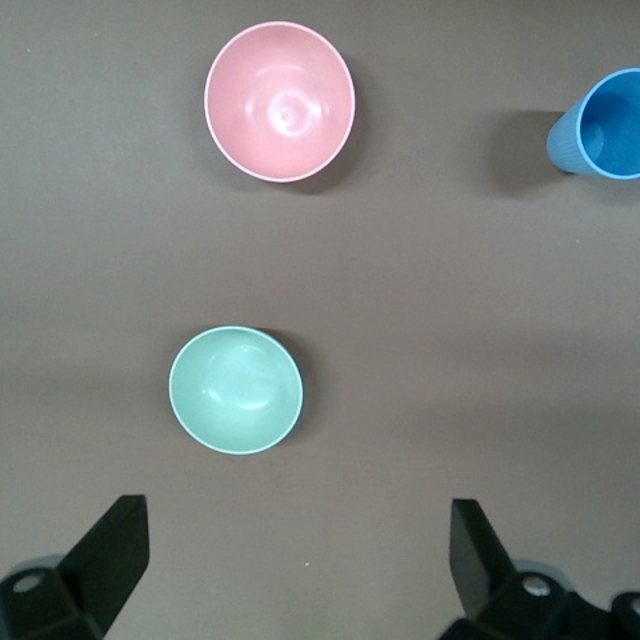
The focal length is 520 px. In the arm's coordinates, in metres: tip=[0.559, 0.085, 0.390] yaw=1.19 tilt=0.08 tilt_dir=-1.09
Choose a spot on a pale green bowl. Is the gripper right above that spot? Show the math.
Pale green bowl: at (235, 383)
Spot straight below the gripper: (343, 313)
Offset right in the image ≈ -0.118 m
Offset up in the image ≈ -0.075 m
Image right, in the arm's axes = (cos(yaw), sin(yaw)) = (cos(1.19), sin(1.19)) = (0.372, 0.928)
Image up, in the arm's axes = (-sin(yaw), cos(yaw)) = (-0.928, 0.372)
Move = offset right × image right + offset up × image up = -0.118 × (0.372, 0.928) + (-0.075) × (-0.928, 0.372) = (0.026, -0.137) m
Target = tip + move = (0.559, 0.085) + (0.026, -0.137) = (0.585, -0.052) m
Distance to move = √(0.026² + (-0.137)²) = 0.139 m
Lined up (within 0.02 m)? 0.139 ≥ 0.02, so no
